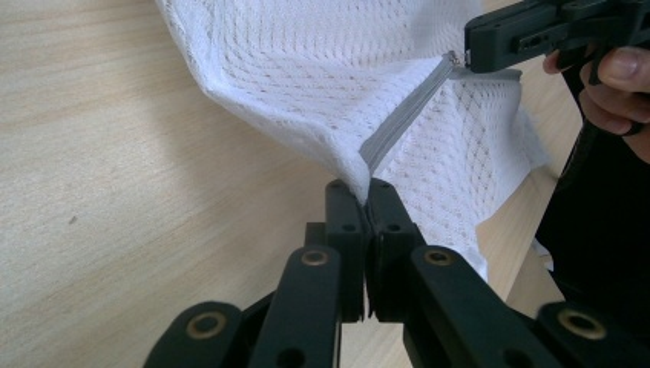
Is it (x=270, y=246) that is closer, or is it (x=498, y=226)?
(x=270, y=246)

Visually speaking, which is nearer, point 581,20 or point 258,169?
point 258,169

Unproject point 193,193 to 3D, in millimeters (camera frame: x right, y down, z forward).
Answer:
(-44, 4, 114)

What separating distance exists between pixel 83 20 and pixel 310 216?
104mm

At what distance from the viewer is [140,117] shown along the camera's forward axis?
0.359 ft

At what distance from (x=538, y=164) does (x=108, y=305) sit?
34.1 centimetres

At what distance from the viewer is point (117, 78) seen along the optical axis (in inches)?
4.26

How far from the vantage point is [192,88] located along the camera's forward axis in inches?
4.75

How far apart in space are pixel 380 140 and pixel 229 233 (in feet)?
0.222

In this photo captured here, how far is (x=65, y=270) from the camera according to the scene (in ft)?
0.290

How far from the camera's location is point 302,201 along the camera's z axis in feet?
0.459

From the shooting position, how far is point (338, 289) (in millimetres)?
62

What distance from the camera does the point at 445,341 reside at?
0.182ft

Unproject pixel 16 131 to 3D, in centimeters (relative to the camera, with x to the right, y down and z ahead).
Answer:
(-8.3, -1.4, 8.9)

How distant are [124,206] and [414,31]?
0.195 meters

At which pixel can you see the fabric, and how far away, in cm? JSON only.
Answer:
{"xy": [322, 69], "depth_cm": 15.4}

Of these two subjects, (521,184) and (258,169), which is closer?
(258,169)

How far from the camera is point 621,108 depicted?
0.202m
